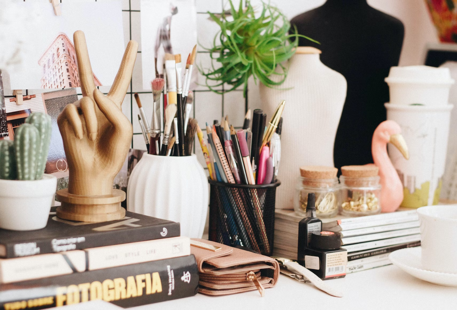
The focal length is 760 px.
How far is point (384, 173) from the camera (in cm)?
113.6
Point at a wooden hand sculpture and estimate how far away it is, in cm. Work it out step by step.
Pixel: (95, 141)
Endpoints: (83, 33), (88, 221)
Size in the image = sqrt((88 - 83)^2 + (221 - 33)^2) = 188 px
True size: about 22.1 cm
Distance = focal length * true size / size in the image = 760 * 22.1 / 188 = 89.3 cm
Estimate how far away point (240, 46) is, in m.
1.085
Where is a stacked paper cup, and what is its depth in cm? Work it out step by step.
Pixel: (420, 129)
Endpoints: (419, 66), (422, 205)
Size in the image = sqrt((422 - 419)^2 + (205 - 66)^2) = 139 px
True size: about 21.5 cm
Distance = focal length * true size / size in the image = 760 * 21.5 / 139 = 117.6 cm
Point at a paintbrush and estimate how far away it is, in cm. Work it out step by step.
Pixel: (180, 107)
Endpoints: (177, 54), (182, 155)
Size in the image = sqrt((182 - 177)^2 + (155 - 54)^2) = 101 px
True size: about 13.3 cm
Distance = focal length * true size / size in the image = 760 * 13.3 / 101 = 100.1 cm
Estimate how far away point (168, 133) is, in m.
0.979
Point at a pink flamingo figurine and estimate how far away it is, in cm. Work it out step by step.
Pixel: (387, 166)
Endpoints: (386, 121), (390, 211)
Size in the image = sqrt((390 - 386)^2 + (211 - 121)^2) = 90 px
True size: about 13.6 cm
Distance = focal length * true size / size in the image = 760 * 13.6 / 90 = 114.8 cm
